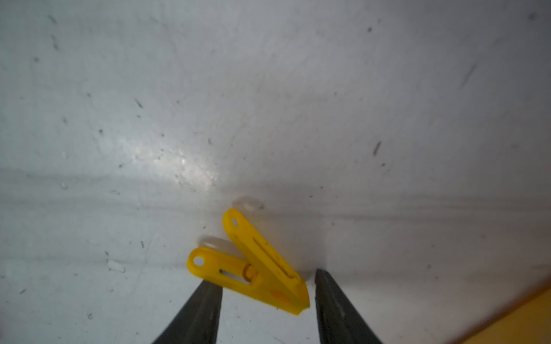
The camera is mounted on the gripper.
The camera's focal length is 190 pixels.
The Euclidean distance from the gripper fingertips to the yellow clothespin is 1.4cm.
